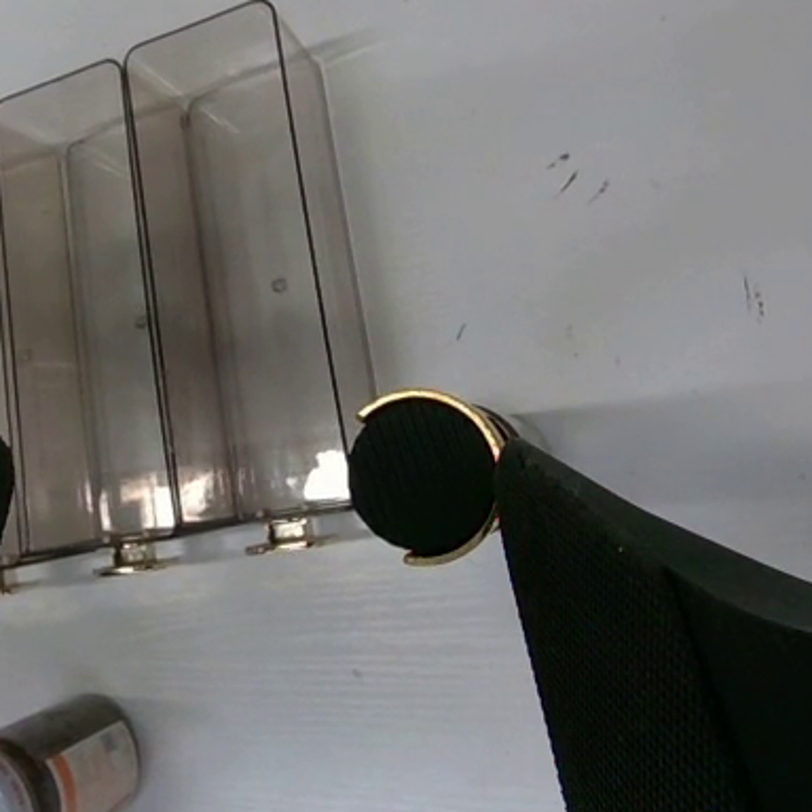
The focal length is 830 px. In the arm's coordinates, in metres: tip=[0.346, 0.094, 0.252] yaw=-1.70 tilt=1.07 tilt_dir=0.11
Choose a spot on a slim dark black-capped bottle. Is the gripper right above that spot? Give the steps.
Slim dark black-capped bottle: pixel (423, 476)
Spot straight below the gripper: (367, 460)
Gap right in the image ~ 0.015 m
Gap up in the image ~ -0.004 m
Image right, in the arm's axes = (cos(yaw), sin(yaw)) = (cos(-1.70), sin(-1.70)) = (-0.129, -0.992)
Image up, in the arm's axes = (-sin(yaw), cos(yaw)) = (0.992, -0.129)
Move = gap right * image right + gap up * image up = 0.015 * (-0.129, -0.992) + (-0.004) * (0.992, -0.129) = (-0.006, -0.014) m
Target = tip + move = (0.346, 0.094) + (-0.006, -0.014) = (0.340, 0.080) m
Length of the move = sqrt((-0.006)**2 + (-0.014)**2) = 0.015 m
Lined up (within 0.02 m)? 0.015 < 0.02, so yes
